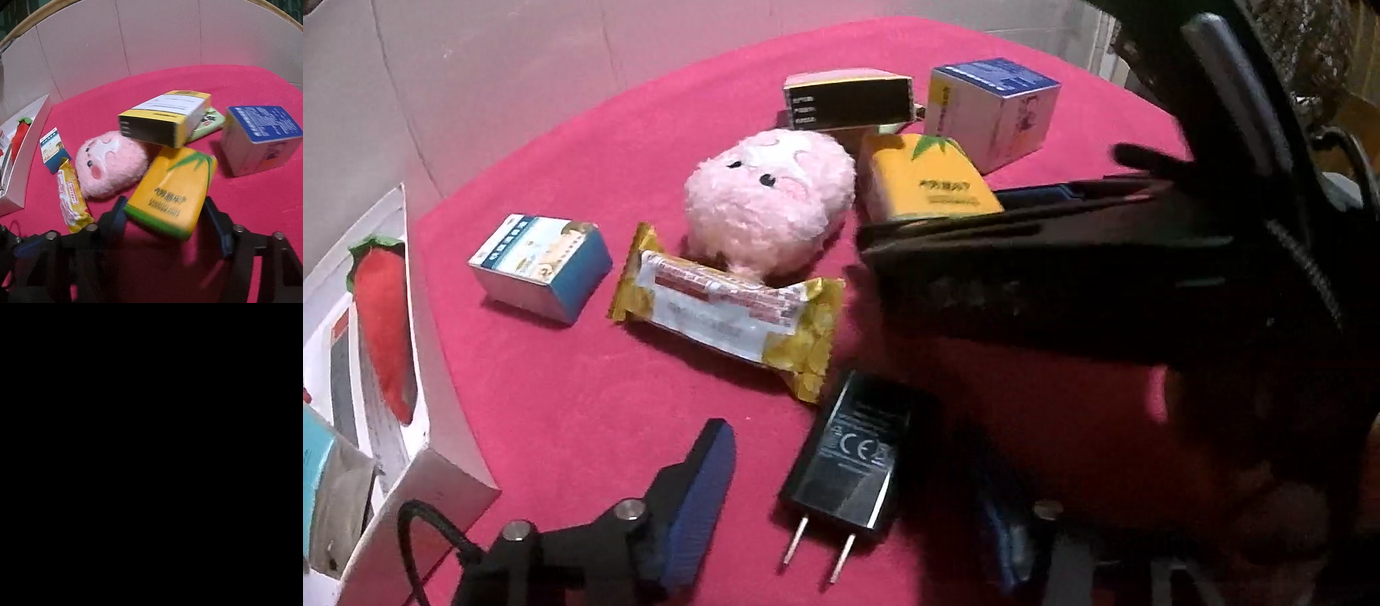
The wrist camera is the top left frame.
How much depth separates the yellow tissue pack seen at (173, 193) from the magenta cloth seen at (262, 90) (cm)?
12.3
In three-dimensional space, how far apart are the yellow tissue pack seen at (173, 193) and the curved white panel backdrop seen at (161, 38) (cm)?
34.3
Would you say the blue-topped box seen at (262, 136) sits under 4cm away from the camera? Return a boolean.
false
